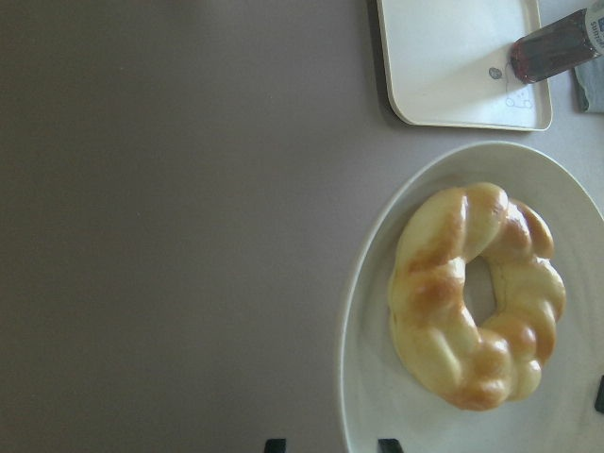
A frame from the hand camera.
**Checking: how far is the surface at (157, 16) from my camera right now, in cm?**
I'd estimate 36.2 cm.

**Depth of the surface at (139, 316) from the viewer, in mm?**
It's roughly 336 mm from the lens.

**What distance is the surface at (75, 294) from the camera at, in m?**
I'd estimate 0.315 m.

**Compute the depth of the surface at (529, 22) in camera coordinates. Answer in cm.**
Its depth is about 63.5 cm.

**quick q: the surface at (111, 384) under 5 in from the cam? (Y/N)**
N

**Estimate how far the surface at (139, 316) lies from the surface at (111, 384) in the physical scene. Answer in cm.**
The distance is about 5.2 cm.

